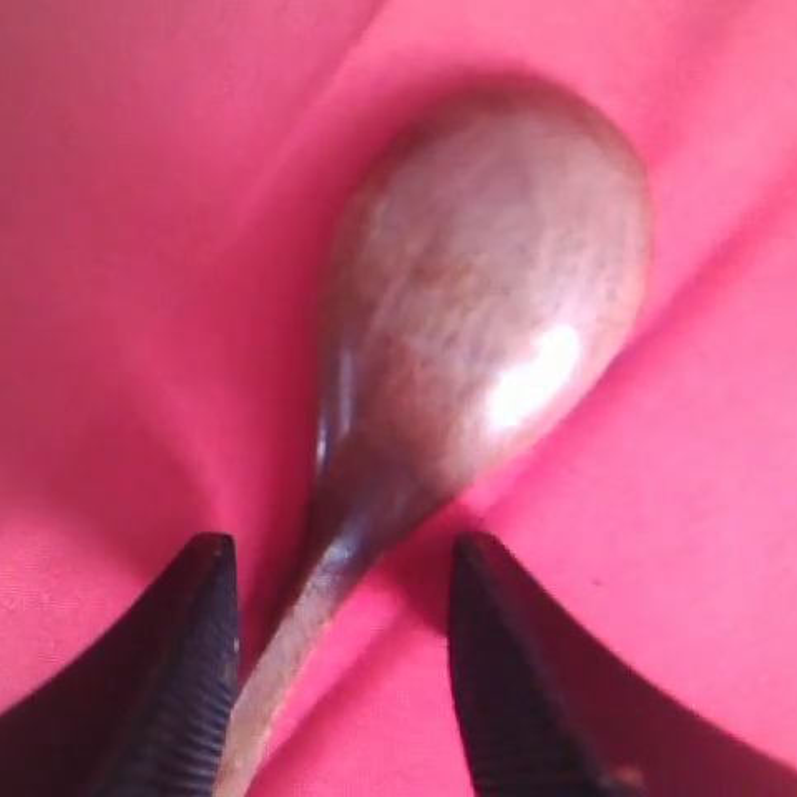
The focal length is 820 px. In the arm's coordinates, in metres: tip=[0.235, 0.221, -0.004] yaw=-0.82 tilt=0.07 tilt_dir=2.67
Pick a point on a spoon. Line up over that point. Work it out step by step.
Spoon: at (485, 281)
Where the gripper would land: (337, 585)
Offset right in the image ≈ 0.017 m
Offset up in the image ≈ 0.049 m
Image right, in the arm's axes = (cos(yaw), sin(yaw)) = (cos(-0.82), sin(-0.82)) = (0.682, -0.731)
Image up, in the arm's axes = (-sin(yaw), cos(yaw)) = (0.731, 0.682)
Move = offset right × image right + offset up × image up = 0.017 × (0.682, -0.731) + 0.049 × (0.731, 0.682) = (0.047, 0.021) m
Target = tip + move = (0.235, 0.221) + (0.047, 0.021) = (0.282, 0.242) m
Distance to move = √(0.047² + 0.021²) = 0.051 m
Lined up to begin with (within 0.02 m)? 0.051 ≥ 0.02, so no
